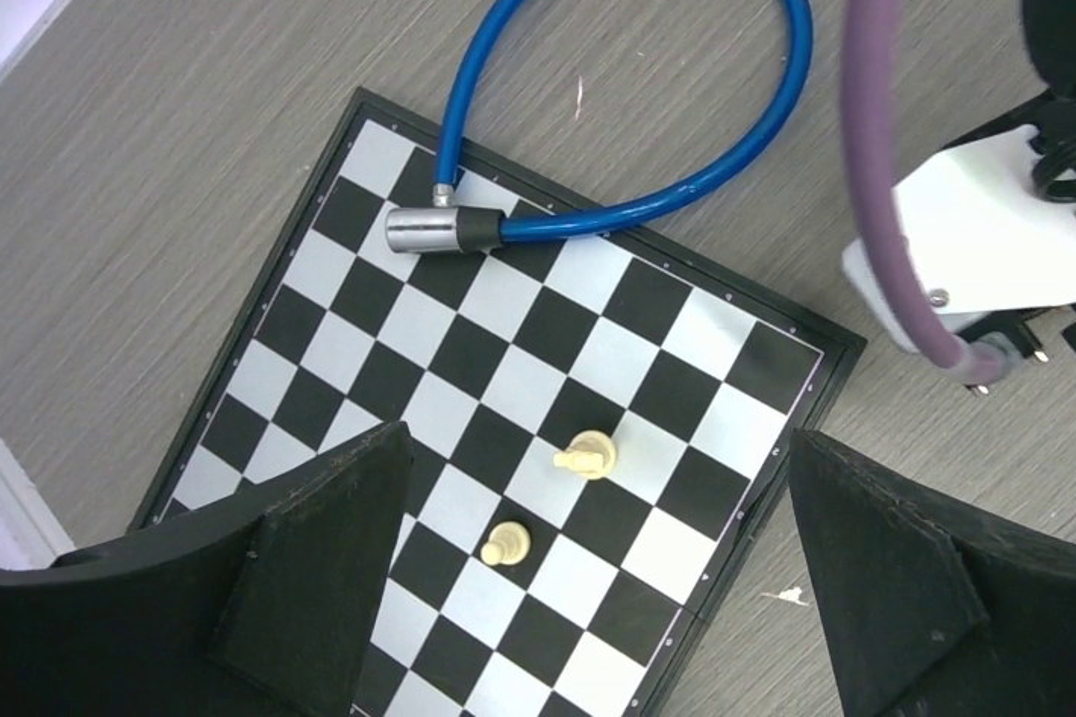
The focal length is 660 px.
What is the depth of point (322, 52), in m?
0.41
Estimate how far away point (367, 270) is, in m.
0.37
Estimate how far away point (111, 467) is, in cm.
41.8
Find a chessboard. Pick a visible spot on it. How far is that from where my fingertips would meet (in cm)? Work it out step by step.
Where the fingertips would meet: pixel (595, 436), depth ≈ 14.9 cm
Chessboard: pixel (679, 331), depth ≈ 33.2 cm
Forward = object depth − fingertip depth = 33.2 − 14.9 = 18.3 cm
Right of the fingertips ≈ 3.9 cm
Down from the fingertips ≈ -3.0 cm
Straight-line distance = √(forward² + right² + down²) = √(18.3² + 3.9² + (-3.0)²) = 18.9 cm
